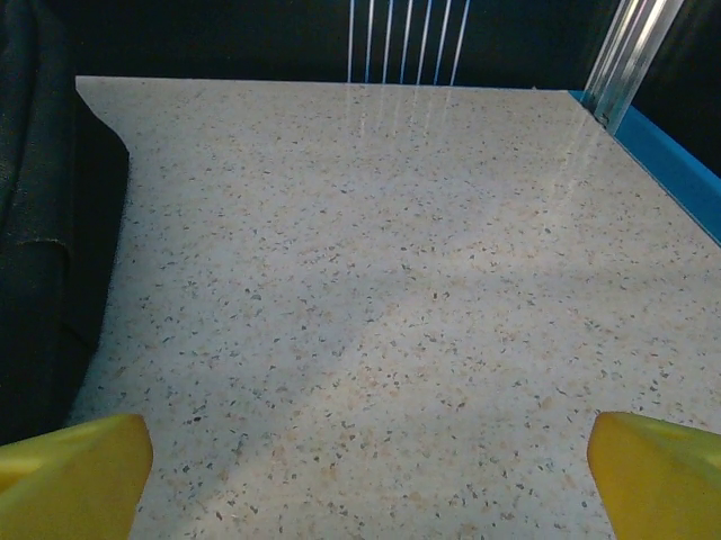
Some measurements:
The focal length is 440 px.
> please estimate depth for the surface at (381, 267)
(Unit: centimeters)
25.1
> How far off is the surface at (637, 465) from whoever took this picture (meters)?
0.079
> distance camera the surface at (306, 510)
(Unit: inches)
6.3
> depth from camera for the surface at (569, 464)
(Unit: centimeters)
17.7
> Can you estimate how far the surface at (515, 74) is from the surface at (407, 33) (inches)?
5.1
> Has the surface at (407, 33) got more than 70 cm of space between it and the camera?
no
